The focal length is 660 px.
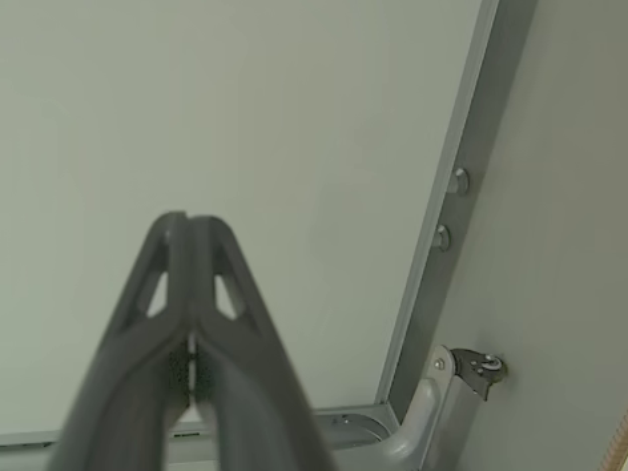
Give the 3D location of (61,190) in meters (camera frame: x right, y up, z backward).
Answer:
(-0.294, 0.050, -0.729)

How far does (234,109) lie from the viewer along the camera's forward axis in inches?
28.96

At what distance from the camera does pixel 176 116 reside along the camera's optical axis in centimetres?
71.9

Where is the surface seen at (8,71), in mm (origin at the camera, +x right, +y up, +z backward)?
(-318, 172, -632)

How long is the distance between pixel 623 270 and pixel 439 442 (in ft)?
1.567

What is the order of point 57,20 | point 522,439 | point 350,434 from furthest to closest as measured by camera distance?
point 350,434 → point 522,439 → point 57,20

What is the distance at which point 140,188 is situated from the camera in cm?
75.8

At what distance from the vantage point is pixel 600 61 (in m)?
0.707

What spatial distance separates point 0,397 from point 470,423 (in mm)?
659

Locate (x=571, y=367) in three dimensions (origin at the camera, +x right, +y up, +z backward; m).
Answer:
(0.267, -0.139, -0.785)

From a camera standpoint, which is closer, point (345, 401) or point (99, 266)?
point (99, 266)

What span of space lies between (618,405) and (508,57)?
0.400 m

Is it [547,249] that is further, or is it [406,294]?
[406,294]

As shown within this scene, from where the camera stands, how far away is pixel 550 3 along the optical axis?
2.506ft

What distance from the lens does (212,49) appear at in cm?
68.6

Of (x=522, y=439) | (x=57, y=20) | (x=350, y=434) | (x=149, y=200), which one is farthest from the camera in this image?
(x=350, y=434)

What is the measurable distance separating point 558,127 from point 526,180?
3.25 inches

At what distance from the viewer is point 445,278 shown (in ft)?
3.361

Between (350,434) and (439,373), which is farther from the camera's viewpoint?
(350,434)

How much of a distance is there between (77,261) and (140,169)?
0.152 meters

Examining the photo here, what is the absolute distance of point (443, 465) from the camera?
3.474 feet

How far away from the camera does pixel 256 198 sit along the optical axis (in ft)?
2.672

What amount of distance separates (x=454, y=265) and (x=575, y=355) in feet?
0.822
